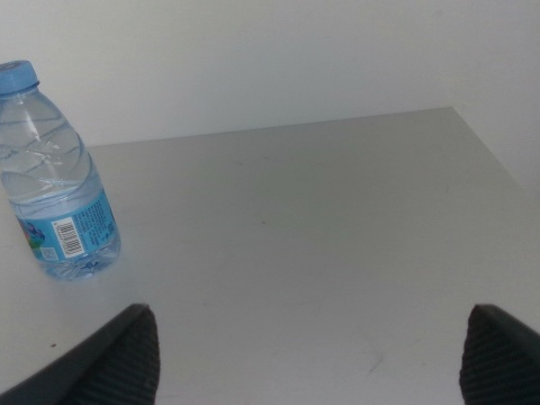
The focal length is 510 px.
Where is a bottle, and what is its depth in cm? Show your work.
Location: (50, 173)
Edge pixels: (4, 64), (89, 276)
Apparent size = √((89 - 4)² + (276 - 64)²) = 228 px
True size ≈ 16.5 cm
Depth = focal length · true size / apparent size = 510 · 16.5 / 228 = 36.9 cm
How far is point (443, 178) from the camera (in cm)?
48.1
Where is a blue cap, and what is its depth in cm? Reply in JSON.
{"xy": [9, 78], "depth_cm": 33.3}
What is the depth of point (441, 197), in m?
0.452
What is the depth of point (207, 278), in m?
0.388
